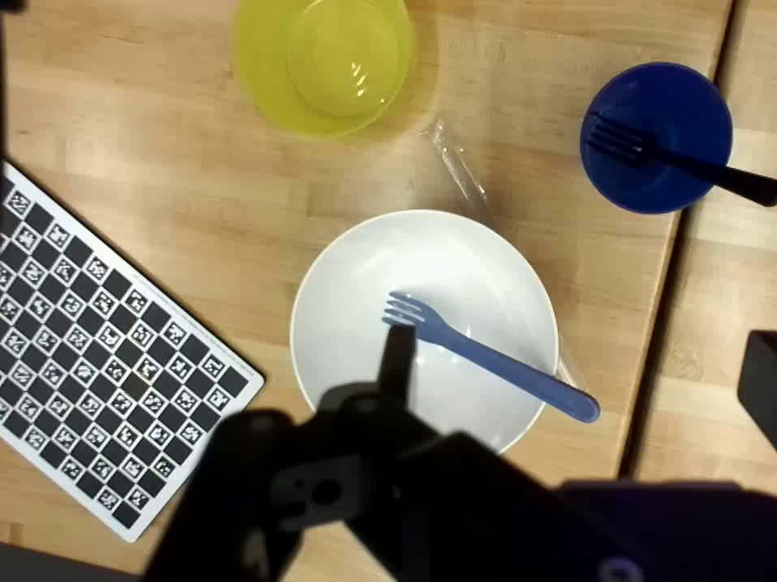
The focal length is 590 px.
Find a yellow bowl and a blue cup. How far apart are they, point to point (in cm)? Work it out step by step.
Yellow bowl: at (324, 49), depth ~ 42.8 cm
Blue cup: at (658, 98), depth ~ 37.3 cm
Offset in the image plane ~ 23.0 cm
Depth offset = 42.8 - 37.3 = 5.5 cm
Distance = sqrt(offset in the image plane**2 + depth offset**2) = sqrt(23.0**2 + 5.5**2) = 23.6 cm
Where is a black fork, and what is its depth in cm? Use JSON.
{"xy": [619, 140], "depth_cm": 40.6}
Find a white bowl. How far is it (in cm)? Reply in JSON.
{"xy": [428, 253], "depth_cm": 42.1}
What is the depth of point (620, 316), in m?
0.44
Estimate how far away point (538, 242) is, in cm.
43.9
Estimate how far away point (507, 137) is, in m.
0.43
